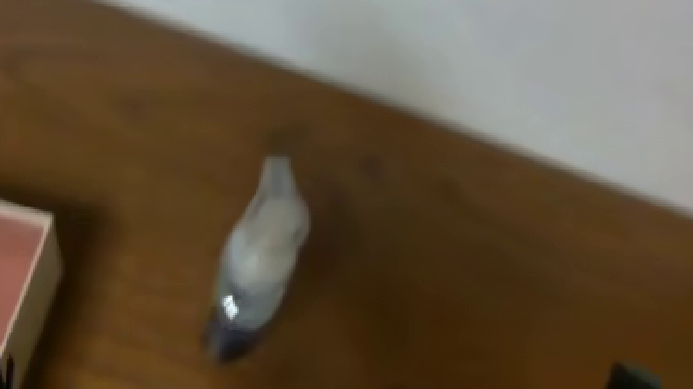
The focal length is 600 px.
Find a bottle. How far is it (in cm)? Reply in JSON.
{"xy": [265, 238], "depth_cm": 32.5}
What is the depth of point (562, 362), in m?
0.52
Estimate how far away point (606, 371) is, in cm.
52.3
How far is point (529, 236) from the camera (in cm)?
57.1
